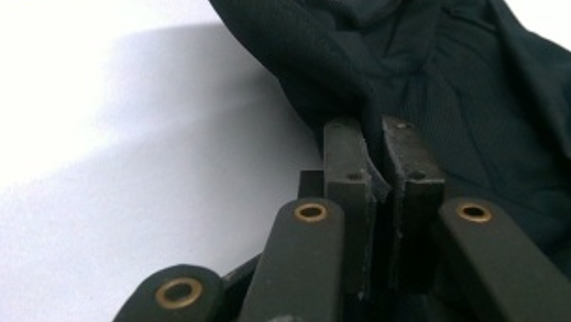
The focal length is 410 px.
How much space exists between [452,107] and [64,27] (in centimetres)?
15.7

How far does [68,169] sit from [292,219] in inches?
3.41

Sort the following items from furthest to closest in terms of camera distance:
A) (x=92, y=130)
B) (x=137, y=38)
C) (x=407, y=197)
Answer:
1. (x=137, y=38)
2. (x=92, y=130)
3. (x=407, y=197)

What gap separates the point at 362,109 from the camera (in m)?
0.12

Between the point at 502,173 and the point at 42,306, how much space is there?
167mm

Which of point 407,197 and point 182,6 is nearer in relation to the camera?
point 407,197

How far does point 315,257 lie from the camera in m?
0.06

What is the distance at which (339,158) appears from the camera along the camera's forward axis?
3.57 inches

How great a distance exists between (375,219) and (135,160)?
82 millimetres

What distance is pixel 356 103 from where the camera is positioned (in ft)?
0.39

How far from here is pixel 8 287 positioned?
4.39 inches

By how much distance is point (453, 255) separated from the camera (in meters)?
0.07

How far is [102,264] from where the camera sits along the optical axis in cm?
12.0

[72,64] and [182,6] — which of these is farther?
[182,6]

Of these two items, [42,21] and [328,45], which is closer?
[328,45]

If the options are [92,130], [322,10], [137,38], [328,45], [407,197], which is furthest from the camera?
[322,10]

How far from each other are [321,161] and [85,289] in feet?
0.28

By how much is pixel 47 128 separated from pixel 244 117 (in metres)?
0.06

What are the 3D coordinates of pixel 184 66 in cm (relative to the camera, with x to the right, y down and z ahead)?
(-3.8, -3.6, 15.8)

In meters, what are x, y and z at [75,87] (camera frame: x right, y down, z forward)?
(-0.069, -0.025, 0.141)

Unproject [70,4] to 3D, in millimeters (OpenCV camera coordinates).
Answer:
(-78, -57, 154)

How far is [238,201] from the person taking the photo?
0.461 feet

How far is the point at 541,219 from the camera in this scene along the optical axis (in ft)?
0.52
